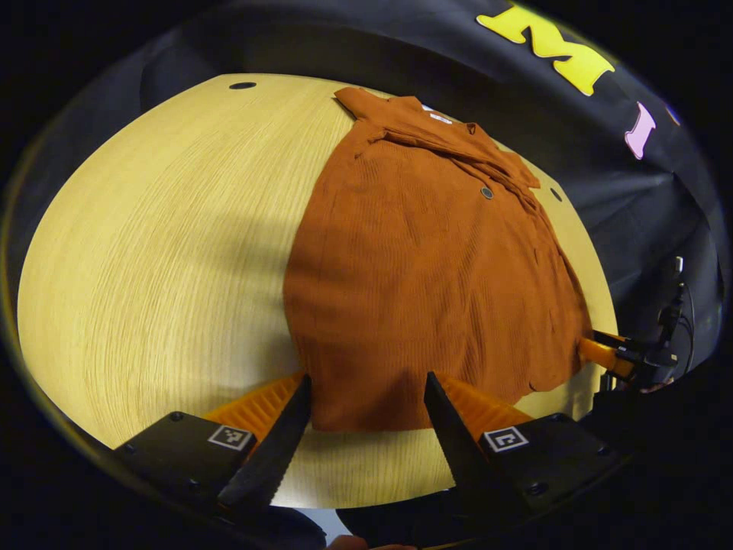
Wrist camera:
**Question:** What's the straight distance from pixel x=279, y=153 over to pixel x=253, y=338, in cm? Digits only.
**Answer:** 20.0

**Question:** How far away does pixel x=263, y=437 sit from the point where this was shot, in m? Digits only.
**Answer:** 0.066

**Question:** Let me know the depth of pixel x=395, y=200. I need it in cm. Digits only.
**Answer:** 22.0

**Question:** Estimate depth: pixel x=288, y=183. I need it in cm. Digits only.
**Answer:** 19.4

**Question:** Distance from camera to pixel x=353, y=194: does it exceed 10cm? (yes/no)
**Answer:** yes

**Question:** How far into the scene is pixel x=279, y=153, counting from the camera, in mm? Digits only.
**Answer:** 209

